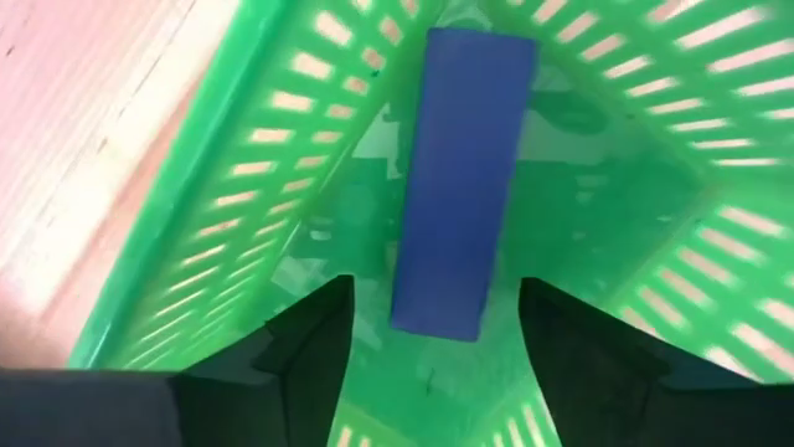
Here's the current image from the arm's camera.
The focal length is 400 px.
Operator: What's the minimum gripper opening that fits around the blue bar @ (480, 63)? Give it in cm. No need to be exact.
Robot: ~3 cm
